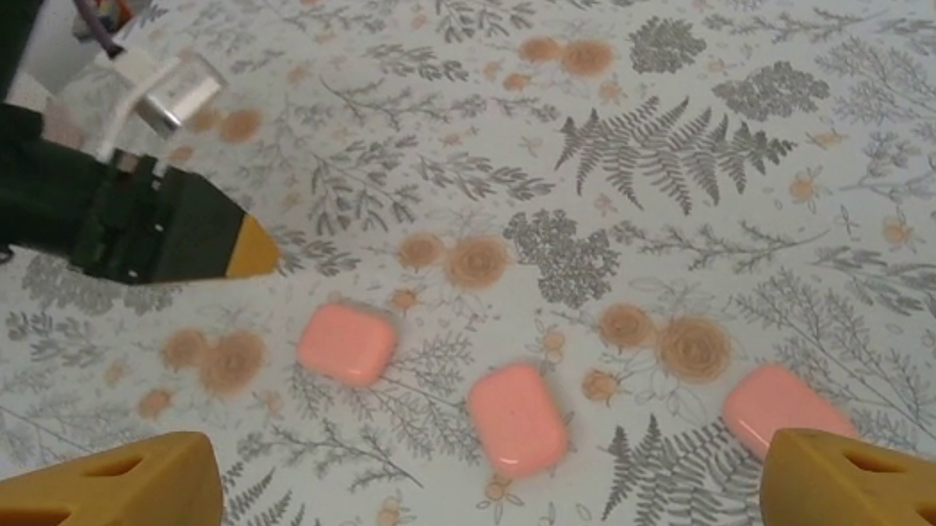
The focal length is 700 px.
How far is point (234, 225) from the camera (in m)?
0.367
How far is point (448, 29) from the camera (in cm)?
60.4
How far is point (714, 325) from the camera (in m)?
0.403
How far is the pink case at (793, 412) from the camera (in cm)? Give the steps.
True size ≈ 4.2 cm
Opposite edges: (759, 455), (812, 390)
Size in the image = sqrt((812 - 759)^2 + (455 - 390)^2) = 84 px
Distance from the camera = focal length * true size / size in the image = 700 * 4.2 / 84 = 35.0 cm
